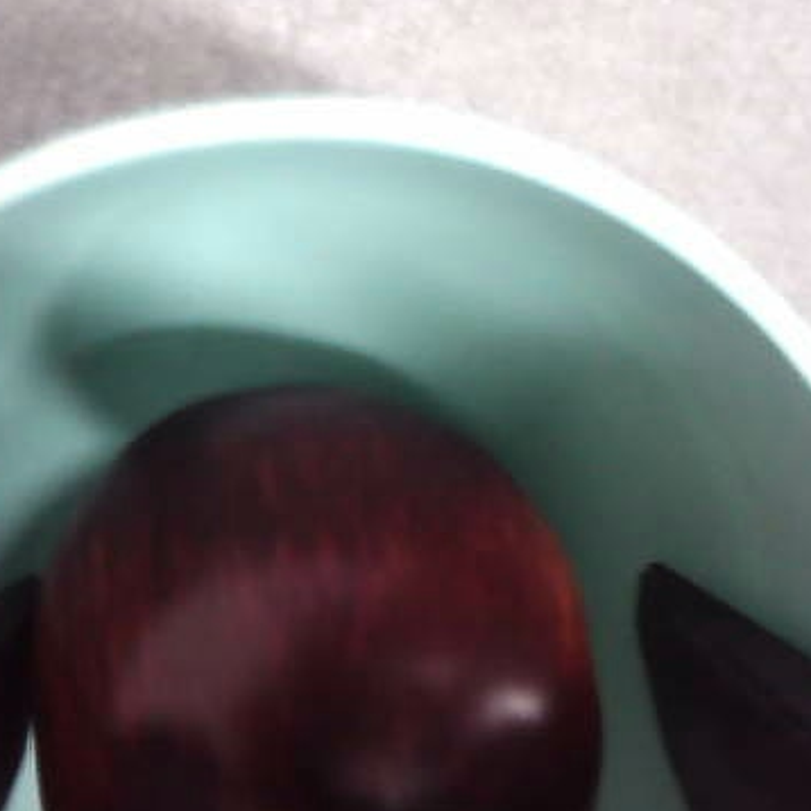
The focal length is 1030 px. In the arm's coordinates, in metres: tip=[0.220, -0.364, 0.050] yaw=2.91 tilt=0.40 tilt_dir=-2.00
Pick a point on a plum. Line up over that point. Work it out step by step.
Plum: pixel (320, 649)
Spot straight below the gripper: (356, 599)
Offset right in the image ≈ -0.007 m
Offset up in the image ≈ 0.003 m
Image right, in the arm's axes = (cos(yaw), sin(yaw)) = (cos(2.91), sin(2.91)) = (-0.973, 0.230)
Image up, in the arm's axes = (-sin(yaw), cos(yaw)) = (-0.230, -0.973)
Move = offset right × image right + offset up × image up = -0.007 × (-0.973, 0.230) + 0.003 × (-0.230, -0.973) = (0.006, -0.005) m
Goal = tip + move = (0.220, -0.364) + (0.006, -0.005) = (0.226, -0.369) m
Length of the move = √(0.006² + (-0.005)²) = 0.008 m
Lined up before moving (within 0.02 m)? 0.008 < 0.02, so yes
